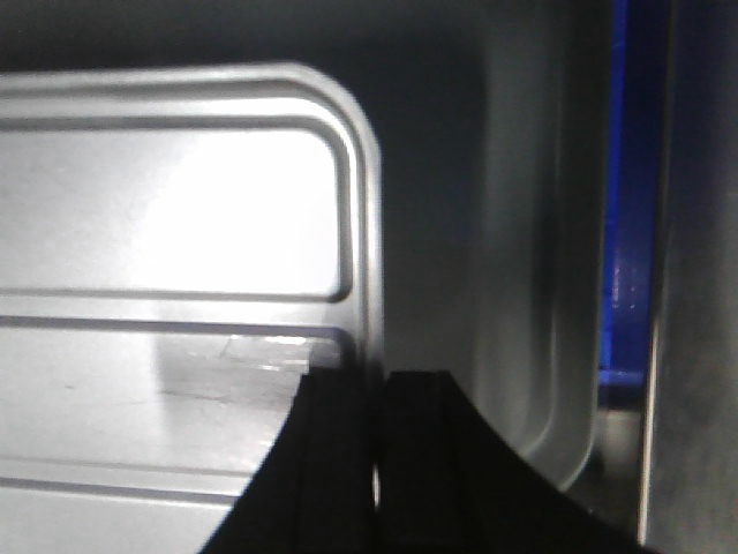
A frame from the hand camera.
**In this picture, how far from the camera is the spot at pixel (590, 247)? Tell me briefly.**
20.1 cm or so.

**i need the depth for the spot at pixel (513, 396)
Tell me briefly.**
About 22.1 cm from the camera.

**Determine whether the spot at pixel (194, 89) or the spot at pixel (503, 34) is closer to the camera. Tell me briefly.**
Should be the spot at pixel (194, 89).

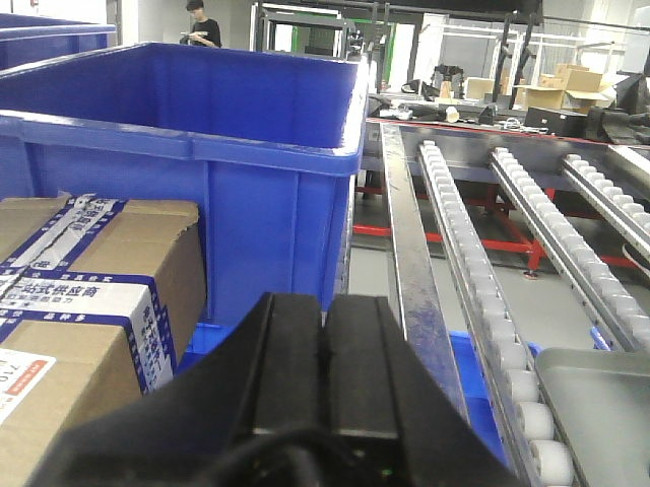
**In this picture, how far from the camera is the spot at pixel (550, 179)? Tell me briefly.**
114.7 cm or so.

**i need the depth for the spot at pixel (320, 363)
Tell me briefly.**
About 9.3 cm from the camera.

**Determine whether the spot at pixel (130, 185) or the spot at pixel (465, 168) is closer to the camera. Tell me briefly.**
Should be the spot at pixel (130, 185).

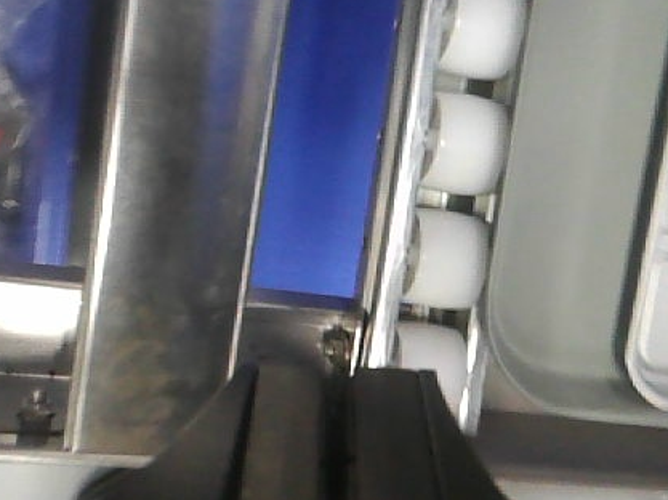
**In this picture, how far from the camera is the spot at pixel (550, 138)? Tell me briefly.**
26.0 cm or so.

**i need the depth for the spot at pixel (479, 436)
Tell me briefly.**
About 25.6 cm from the camera.

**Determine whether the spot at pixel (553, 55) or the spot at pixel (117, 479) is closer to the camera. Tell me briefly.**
Should be the spot at pixel (117, 479).

